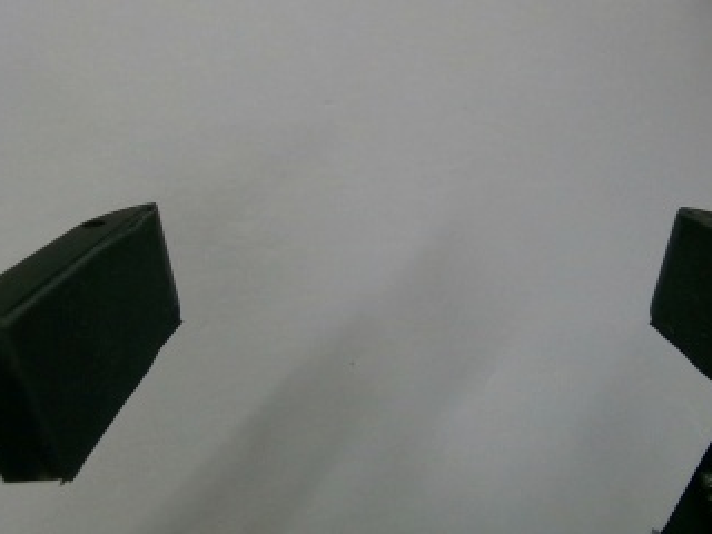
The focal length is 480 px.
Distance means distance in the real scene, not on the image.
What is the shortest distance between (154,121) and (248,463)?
13.4 cm

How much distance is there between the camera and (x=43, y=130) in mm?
189

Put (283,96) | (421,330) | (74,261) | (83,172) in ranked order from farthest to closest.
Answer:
(283,96), (83,172), (421,330), (74,261)

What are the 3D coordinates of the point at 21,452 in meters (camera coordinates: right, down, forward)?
(-0.042, 0.023, 0.063)

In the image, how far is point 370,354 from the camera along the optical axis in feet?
0.51

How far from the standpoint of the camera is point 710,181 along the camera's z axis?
196 mm

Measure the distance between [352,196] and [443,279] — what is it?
0.05 meters

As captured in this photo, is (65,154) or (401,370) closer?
(401,370)

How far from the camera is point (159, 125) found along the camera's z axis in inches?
7.61

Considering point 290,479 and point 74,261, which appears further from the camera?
point 290,479

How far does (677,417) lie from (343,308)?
0.12 meters

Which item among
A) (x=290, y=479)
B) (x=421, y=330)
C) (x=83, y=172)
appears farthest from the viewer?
(x=83, y=172)

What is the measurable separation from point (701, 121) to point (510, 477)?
0.19 m

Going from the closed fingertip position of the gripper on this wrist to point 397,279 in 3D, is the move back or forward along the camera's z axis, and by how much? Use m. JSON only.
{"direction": "forward", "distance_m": 0.061}

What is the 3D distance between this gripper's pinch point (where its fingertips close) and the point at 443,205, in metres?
0.08

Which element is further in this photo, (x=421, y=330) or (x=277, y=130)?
(x=277, y=130)

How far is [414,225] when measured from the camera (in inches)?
7.01

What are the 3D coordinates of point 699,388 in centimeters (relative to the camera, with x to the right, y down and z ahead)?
(11.7, 4.1, 15.5)

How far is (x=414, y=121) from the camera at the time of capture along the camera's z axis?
0.660 ft

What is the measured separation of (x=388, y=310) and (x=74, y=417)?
107 millimetres

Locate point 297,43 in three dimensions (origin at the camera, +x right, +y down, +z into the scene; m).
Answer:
(-0.026, -0.100, 0.218)

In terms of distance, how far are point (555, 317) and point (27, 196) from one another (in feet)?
0.62

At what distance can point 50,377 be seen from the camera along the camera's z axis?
63 mm

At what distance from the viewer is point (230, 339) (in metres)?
0.16

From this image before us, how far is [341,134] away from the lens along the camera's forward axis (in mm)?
196

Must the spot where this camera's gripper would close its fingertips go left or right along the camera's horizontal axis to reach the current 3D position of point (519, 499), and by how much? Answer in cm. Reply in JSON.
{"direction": "right", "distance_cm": 3.6}

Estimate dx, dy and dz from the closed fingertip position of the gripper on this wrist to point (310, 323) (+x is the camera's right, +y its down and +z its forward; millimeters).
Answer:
(-26, 23, 52)
